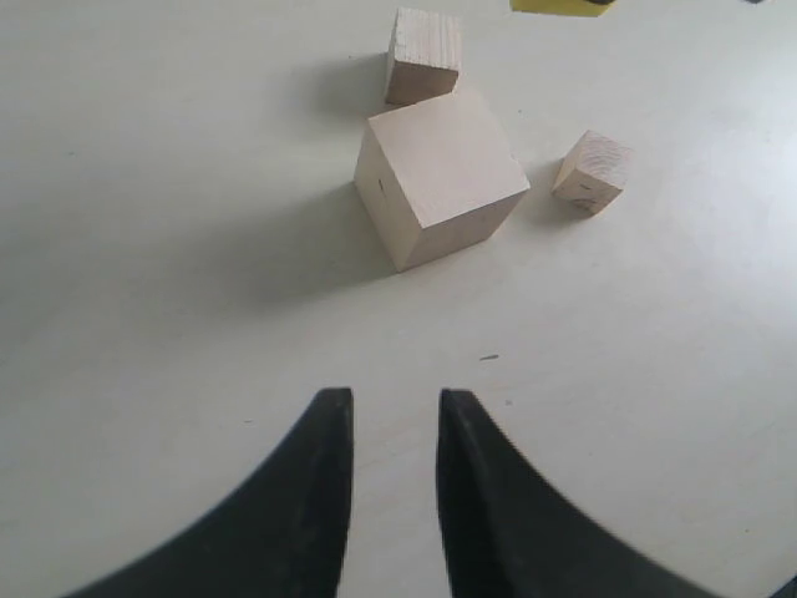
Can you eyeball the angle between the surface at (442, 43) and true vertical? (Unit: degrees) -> 87 degrees
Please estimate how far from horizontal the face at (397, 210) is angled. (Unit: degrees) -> 89 degrees
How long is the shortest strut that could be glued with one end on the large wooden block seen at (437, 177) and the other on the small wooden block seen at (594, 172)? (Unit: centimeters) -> 6.6cm
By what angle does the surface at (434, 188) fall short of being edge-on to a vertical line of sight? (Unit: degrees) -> 89 degrees
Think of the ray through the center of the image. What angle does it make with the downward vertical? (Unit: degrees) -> 21 degrees
